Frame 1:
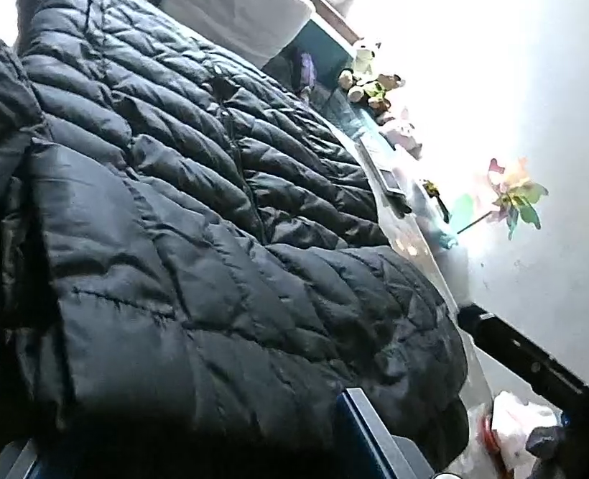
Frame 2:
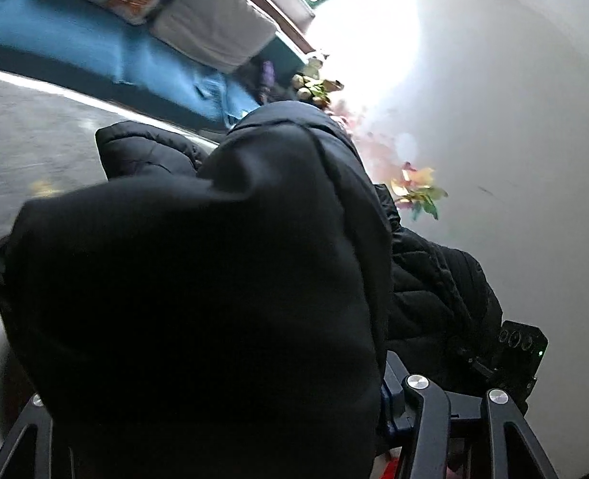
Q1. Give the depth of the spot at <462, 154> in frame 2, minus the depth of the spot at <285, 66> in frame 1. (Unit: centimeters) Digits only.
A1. -57.0

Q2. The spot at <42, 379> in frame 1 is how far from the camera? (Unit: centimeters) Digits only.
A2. 9.2

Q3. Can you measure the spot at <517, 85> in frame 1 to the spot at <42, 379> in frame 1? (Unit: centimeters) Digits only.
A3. 232.9

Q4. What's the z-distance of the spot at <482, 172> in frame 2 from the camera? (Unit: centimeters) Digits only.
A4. 141.5

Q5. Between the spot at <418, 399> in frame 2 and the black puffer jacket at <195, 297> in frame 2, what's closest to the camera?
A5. black puffer jacket at <195, 297> in frame 2

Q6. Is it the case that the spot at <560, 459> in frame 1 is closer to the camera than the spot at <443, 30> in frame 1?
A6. Yep

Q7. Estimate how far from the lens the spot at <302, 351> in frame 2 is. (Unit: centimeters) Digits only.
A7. 6.3

